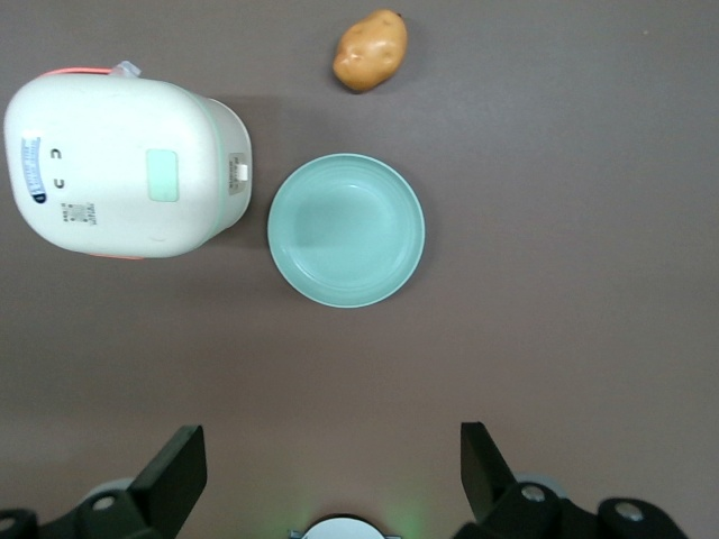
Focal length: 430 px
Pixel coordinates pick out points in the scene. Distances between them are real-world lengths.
what is distance between point column 561, row 75 and point column 180, row 39
Answer: ~18.1 inches
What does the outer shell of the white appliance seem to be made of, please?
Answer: It seems to be made of smooth, glossy plastic.
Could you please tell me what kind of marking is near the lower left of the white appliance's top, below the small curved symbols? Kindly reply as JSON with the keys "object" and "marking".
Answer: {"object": "white appliance", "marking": "a small grey patch that looks like a printed square code"}
Estimate the real-world distance between the cooker located at column 118, row 168 and the spot located at column 163, row 175.
Answer: ~1.5 inches
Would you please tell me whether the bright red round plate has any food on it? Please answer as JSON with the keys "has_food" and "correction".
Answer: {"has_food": false, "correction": "The round plate is light teal, not bright red."}
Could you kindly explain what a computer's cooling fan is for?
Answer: It moves air through the computer to carry heat away from its parts.
Estimate, in the real 3D scene, the distance from point column 263, row 473 to point column 243, row 192.
Answer: ~17.7 inches
